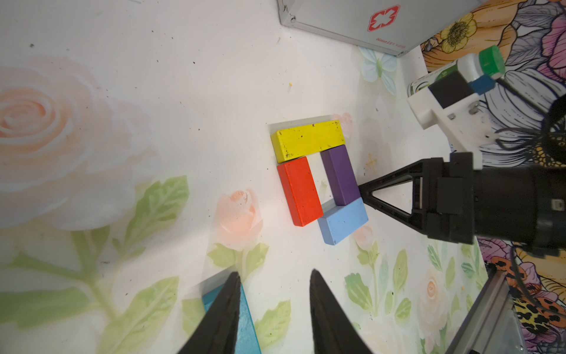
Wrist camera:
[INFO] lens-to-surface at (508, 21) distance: 352 mm.
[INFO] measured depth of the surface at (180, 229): 156 mm.
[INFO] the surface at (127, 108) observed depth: 151 mm.
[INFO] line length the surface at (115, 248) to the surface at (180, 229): 41 mm.
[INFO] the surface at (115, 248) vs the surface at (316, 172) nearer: The surface at (115, 248).
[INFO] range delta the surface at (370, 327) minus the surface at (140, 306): 91 mm.
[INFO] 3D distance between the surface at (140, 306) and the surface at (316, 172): 187 mm.
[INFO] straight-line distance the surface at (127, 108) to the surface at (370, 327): 318 mm.
